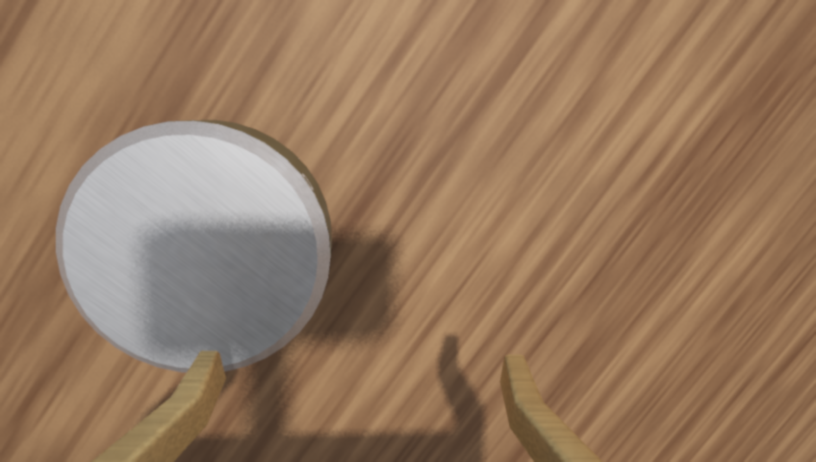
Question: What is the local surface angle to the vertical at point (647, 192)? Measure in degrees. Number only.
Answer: 90

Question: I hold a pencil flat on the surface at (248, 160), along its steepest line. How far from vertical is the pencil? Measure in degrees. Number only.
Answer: 90

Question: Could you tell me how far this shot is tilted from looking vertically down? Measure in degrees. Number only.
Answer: 15

